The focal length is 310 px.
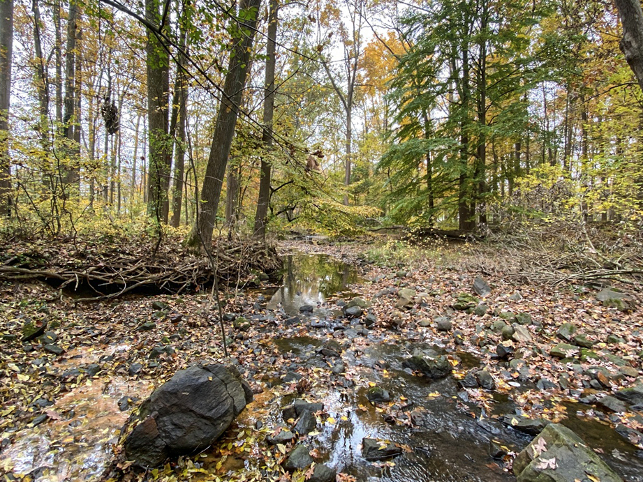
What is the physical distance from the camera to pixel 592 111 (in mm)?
12417

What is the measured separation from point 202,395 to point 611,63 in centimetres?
1562

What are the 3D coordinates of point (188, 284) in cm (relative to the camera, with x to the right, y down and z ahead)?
(-307, 102, 739)

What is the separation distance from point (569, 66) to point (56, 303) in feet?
52.4

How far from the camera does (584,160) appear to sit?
890 centimetres

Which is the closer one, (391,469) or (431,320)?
(391,469)

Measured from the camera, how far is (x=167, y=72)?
9577 mm

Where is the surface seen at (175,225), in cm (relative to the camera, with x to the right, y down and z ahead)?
(-509, -52, 1122)

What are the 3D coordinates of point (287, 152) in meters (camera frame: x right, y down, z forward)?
(-0.41, -1.12, 4.03)

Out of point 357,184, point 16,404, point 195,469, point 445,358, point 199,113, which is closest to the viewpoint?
point 195,469

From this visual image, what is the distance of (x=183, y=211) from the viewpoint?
21.7 meters

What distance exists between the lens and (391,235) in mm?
17340

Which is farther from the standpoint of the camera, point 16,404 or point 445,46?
point 445,46

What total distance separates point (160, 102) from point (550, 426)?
11.0 metres

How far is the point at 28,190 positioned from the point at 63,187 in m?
1.14

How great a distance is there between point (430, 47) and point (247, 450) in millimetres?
14416

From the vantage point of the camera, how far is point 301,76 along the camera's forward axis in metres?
18.4

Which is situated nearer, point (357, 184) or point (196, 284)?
point (196, 284)

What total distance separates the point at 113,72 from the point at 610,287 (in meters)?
16.9

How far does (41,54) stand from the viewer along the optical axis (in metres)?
11.5

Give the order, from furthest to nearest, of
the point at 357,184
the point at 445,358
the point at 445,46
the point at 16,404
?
the point at 357,184
the point at 445,46
the point at 445,358
the point at 16,404

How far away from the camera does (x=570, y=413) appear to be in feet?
10.7

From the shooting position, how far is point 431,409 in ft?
11.7
